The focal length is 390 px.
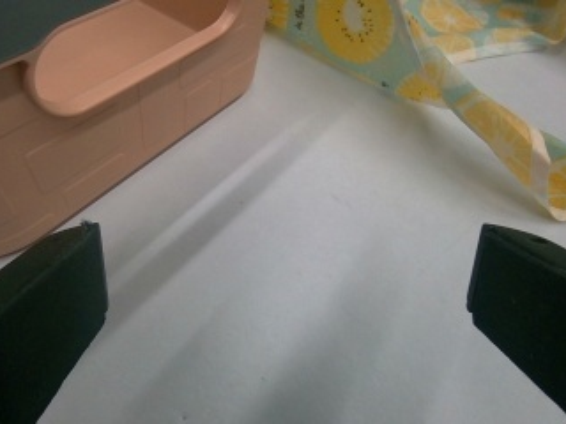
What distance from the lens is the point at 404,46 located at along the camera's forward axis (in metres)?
0.198

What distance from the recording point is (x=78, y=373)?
11.8cm

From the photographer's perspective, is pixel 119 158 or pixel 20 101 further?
pixel 119 158

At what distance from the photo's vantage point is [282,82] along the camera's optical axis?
220 millimetres

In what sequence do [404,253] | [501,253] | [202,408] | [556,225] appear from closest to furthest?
1. [501,253]
2. [202,408]
3. [404,253]
4. [556,225]

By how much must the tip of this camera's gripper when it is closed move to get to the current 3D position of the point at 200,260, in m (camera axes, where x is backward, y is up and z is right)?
(-0.035, -0.012, -0.032)

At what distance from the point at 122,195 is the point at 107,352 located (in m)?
0.065

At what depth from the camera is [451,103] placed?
0.612ft

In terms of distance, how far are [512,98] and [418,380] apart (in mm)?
194

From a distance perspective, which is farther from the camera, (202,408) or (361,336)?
(361,336)

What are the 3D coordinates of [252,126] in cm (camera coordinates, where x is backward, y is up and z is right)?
(-19.5, 4.4, -1.6)

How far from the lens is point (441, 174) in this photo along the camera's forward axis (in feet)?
0.653

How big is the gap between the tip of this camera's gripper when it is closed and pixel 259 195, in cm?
6.1

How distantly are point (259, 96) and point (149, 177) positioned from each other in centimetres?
8.0

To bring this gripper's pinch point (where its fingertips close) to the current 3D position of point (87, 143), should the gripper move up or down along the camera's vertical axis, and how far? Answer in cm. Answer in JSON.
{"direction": "up", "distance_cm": 3.1}

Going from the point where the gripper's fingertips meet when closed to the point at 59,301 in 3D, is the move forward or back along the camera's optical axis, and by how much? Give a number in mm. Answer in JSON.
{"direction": "back", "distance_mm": 47}

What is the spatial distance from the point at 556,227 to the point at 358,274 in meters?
0.106

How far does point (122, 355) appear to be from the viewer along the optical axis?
0.405 feet

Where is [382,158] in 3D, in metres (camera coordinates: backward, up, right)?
(-0.199, 0.027, 0.050)

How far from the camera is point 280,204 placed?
171 millimetres

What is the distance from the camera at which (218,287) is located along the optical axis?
0.144m

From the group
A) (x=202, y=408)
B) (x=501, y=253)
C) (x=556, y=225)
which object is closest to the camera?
(x=501, y=253)

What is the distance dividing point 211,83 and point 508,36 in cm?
23.5

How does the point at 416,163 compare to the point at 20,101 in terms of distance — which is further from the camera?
the point at 416,163

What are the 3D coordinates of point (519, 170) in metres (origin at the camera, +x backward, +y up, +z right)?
(-0.181, 0.019, 0.106)

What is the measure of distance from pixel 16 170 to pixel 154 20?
0.526 feet

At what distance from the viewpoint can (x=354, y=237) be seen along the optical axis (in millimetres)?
168
